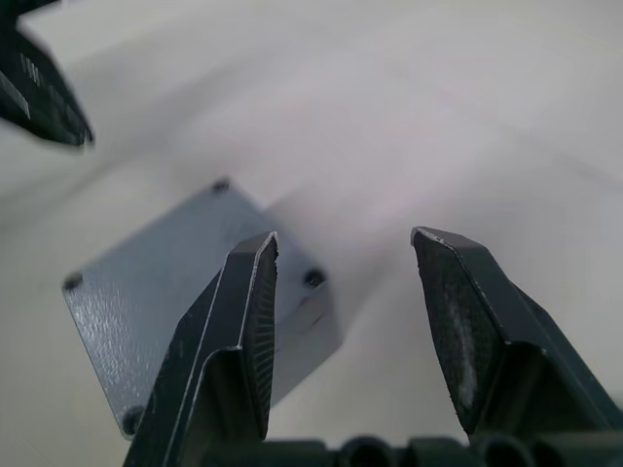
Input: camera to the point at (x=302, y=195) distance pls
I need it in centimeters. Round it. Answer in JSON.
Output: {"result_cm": 23}
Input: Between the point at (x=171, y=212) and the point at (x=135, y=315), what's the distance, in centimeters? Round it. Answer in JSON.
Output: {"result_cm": 4}
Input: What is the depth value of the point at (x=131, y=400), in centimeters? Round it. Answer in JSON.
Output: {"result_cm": 11}
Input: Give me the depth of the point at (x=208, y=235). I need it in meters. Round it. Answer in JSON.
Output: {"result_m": 0.14}
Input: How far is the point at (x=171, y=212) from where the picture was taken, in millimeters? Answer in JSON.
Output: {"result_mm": 154}
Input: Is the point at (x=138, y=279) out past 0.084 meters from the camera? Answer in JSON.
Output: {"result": true}
